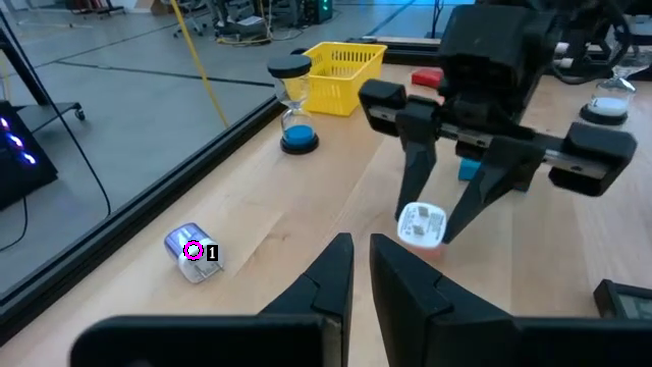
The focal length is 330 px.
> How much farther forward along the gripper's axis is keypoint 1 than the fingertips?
About 10.7cm
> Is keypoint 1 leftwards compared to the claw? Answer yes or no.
Yes
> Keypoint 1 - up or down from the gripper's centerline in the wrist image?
Down
